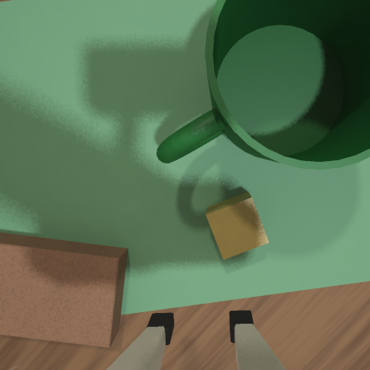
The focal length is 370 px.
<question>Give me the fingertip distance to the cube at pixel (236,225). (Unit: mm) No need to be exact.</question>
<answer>approx. 65 millimetres</answer>
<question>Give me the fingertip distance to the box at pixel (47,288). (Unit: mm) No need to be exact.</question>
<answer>approx. 114 millimetres</answer>
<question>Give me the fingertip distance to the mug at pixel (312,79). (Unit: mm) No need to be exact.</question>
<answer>approx. 161 millimetres</answer>
